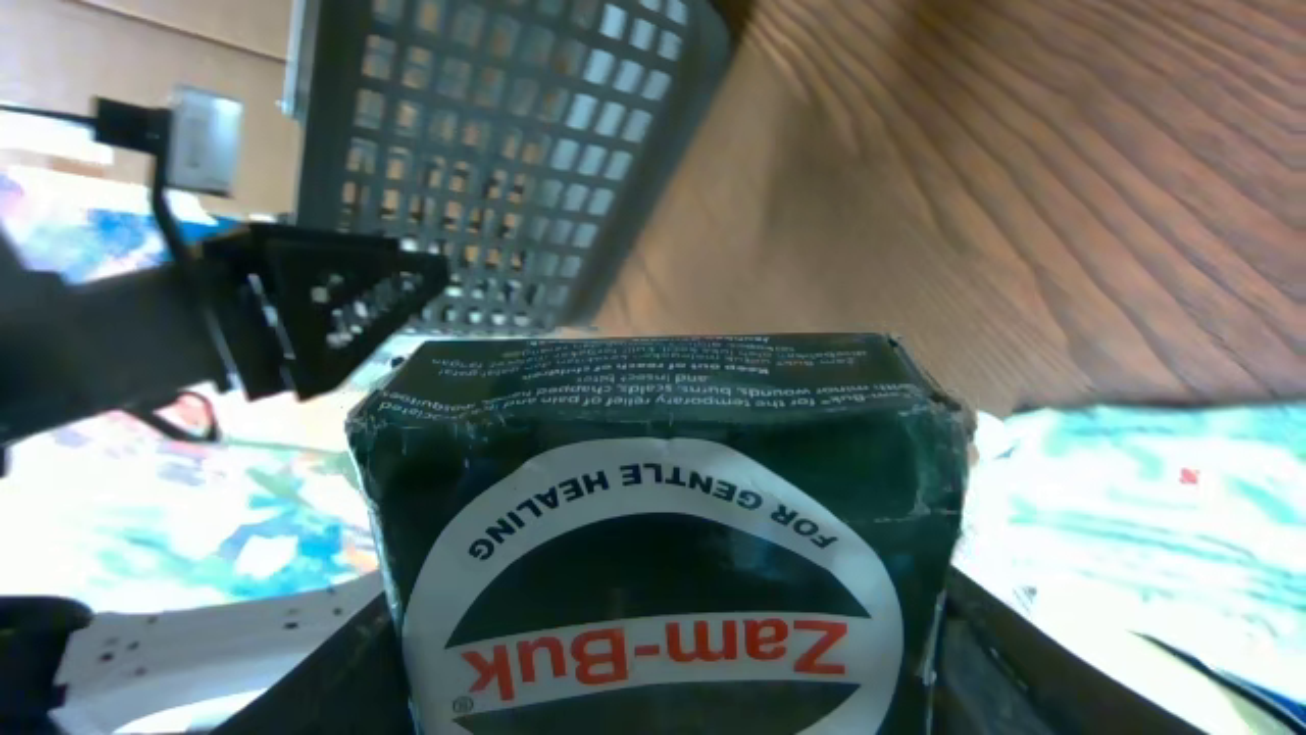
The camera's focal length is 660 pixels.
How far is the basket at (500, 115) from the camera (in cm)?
48.1
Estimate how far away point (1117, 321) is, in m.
0.23
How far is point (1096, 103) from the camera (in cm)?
24.7
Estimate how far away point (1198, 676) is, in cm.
18.4
